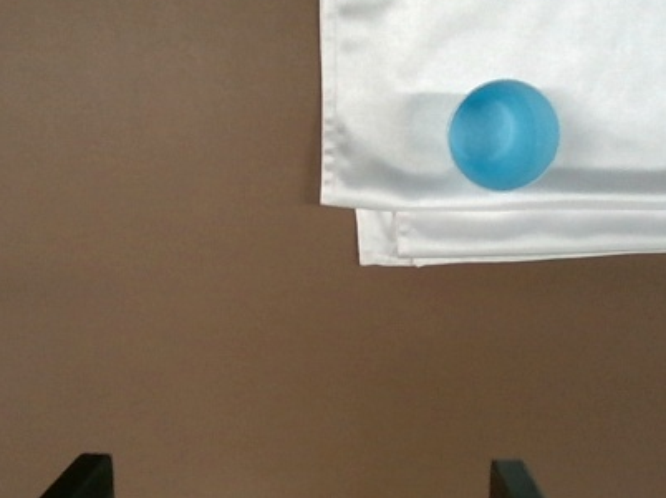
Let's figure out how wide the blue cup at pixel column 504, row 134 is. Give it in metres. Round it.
roughly 0.08 m
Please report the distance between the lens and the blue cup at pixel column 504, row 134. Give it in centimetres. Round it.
roughly 45 cm
